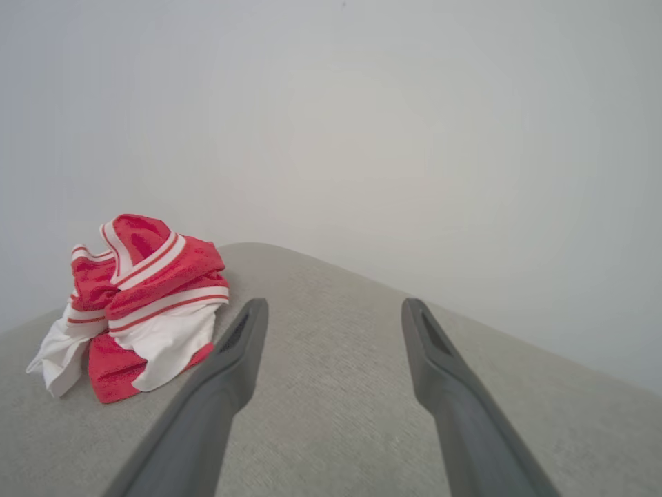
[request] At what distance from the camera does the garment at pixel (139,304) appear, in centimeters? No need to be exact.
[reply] 30 cm
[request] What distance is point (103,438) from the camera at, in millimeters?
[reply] 248 mm
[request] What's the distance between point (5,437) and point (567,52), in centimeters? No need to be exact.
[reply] 63 cm
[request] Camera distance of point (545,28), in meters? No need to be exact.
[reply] 0.36 m
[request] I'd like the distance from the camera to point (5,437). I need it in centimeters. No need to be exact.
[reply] 25 cm
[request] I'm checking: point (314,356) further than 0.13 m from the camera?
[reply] Yes
